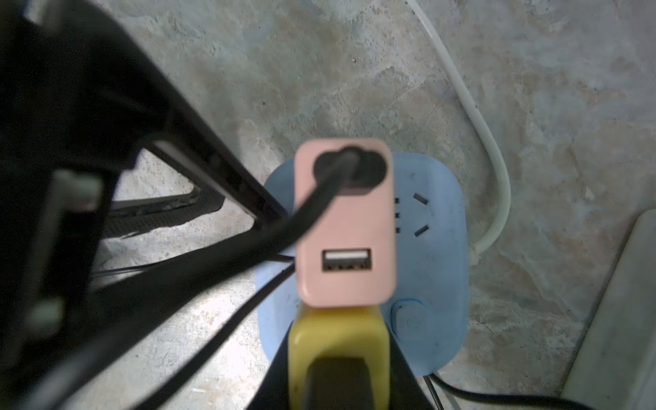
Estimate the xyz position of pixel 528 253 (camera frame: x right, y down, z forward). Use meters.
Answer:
(0.117, 0.028, 0.138)

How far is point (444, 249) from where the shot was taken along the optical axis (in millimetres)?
104

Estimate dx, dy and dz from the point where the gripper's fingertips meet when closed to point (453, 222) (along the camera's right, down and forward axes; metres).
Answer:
(0.054, -0.042, 0.009)

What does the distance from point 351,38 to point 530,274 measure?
166mm

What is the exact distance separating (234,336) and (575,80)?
9.68 inches

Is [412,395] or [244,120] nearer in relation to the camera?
[412,395]

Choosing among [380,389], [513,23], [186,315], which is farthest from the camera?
[513,23]

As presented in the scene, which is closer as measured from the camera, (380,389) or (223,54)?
(380,389)

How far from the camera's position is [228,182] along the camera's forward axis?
0.06 meters

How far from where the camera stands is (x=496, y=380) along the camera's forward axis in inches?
5.29

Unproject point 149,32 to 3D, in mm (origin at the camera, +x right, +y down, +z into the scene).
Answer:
(-101, -87, 126)

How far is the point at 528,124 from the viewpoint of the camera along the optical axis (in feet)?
0.46

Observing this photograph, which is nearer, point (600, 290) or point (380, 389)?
point (380, 389)

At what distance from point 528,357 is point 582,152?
120 mm

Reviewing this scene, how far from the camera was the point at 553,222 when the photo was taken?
0.456ft

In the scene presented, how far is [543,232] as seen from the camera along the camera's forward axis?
5.45 inches

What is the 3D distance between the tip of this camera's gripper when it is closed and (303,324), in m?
0.04

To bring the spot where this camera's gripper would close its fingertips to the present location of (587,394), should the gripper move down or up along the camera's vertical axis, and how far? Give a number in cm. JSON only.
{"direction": "down", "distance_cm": 4.5}

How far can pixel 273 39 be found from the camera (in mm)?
127

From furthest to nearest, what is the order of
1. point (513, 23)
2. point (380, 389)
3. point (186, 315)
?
point (513, 23), point (186, 315), point (380, 389)

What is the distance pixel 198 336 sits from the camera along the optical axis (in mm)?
121

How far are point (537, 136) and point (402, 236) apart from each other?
0.11 metres

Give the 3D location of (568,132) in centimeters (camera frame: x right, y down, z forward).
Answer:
(14.4, -4.0, 14.1)

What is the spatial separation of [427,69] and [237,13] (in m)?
0.11

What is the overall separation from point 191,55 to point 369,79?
9.9 cm

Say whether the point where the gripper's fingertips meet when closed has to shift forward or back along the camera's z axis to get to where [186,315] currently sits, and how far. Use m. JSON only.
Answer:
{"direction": "forward", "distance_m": 0.026}

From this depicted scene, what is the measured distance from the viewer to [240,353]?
0.12 metres
